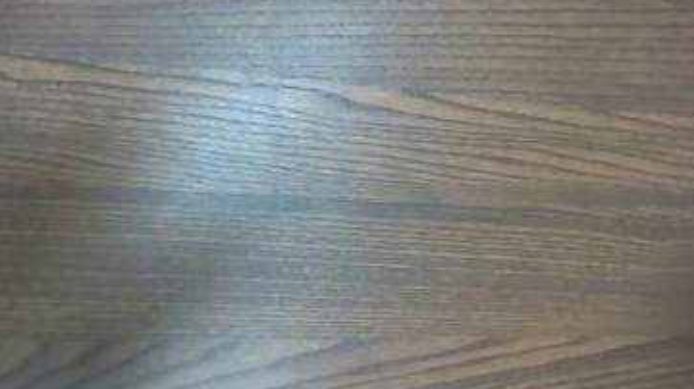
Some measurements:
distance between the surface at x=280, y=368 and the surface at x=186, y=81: 19 cm.
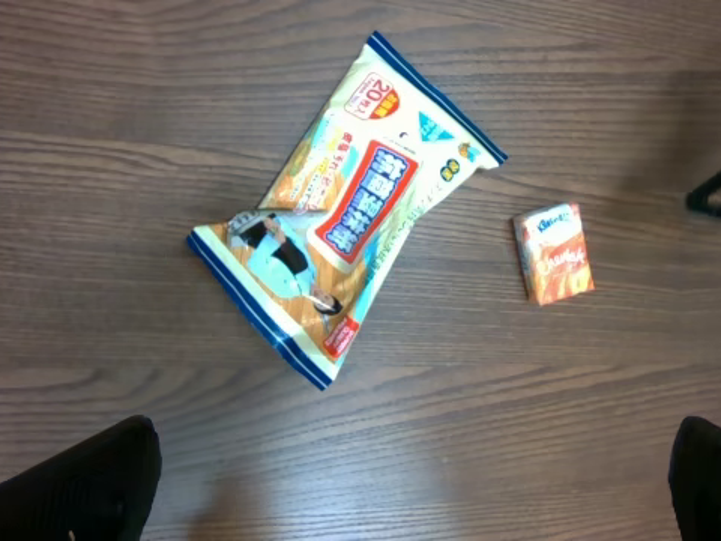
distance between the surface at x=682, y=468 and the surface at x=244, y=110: 35 cm.
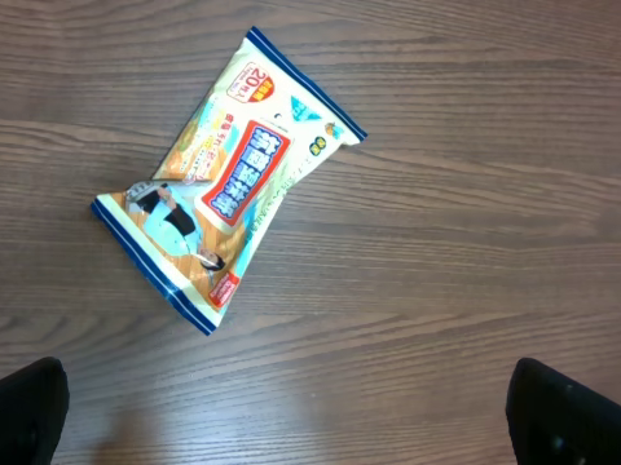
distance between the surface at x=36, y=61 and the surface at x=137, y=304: 22 cm.
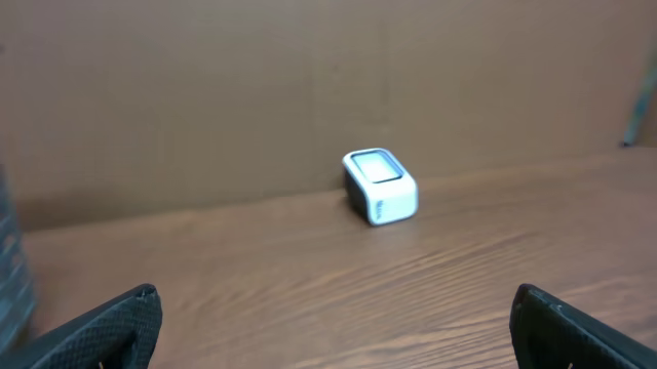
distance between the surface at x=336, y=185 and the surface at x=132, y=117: 38 cm.
